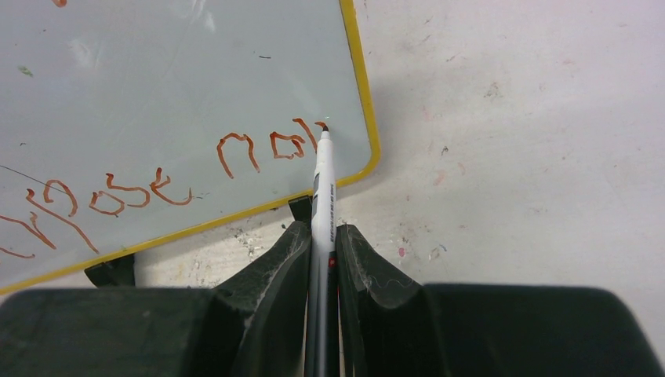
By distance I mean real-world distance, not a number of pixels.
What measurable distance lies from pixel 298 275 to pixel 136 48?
13.0cm

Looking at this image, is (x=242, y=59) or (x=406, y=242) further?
(x=406, y=242)

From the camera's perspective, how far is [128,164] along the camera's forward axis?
0.188 m

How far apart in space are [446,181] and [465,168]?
0.015 m

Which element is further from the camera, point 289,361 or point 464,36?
point 464,36

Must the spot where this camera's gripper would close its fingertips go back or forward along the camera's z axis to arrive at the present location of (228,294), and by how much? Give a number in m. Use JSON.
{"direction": "back", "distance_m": 0.078}

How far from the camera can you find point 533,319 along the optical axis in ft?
0.101

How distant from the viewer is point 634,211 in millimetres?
197

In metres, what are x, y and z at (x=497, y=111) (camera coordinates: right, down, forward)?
(0.114, -0.052, 0.231)

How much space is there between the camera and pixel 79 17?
13.9 cm

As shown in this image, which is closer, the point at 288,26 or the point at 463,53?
the point at 288,26

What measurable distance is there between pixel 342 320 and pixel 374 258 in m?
0.020

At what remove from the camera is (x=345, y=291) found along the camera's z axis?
8.7 cm

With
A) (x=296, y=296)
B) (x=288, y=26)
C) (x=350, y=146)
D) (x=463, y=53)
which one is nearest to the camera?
(x=296, y=296)

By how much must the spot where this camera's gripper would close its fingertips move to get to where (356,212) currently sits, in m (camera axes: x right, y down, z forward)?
(0.021, -0.002, 0.081)

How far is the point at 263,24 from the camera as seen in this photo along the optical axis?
0.501 ft

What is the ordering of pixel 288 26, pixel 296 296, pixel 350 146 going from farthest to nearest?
pixel 350 146 > pixel 288 26 > pixel 296 296

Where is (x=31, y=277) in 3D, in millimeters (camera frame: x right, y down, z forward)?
(-206, 62, 232)

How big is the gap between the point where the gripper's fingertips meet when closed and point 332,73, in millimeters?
79

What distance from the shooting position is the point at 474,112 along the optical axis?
23.4 cm

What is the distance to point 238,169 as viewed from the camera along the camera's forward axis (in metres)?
0.201

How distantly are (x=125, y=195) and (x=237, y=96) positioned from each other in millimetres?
96

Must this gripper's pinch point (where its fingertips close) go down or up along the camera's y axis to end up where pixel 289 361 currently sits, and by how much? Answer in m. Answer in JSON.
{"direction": "down", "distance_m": 0.018}

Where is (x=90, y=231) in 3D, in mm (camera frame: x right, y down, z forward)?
(-153, 28, 215)

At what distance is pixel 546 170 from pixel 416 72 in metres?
0.111

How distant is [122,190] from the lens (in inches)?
7.84
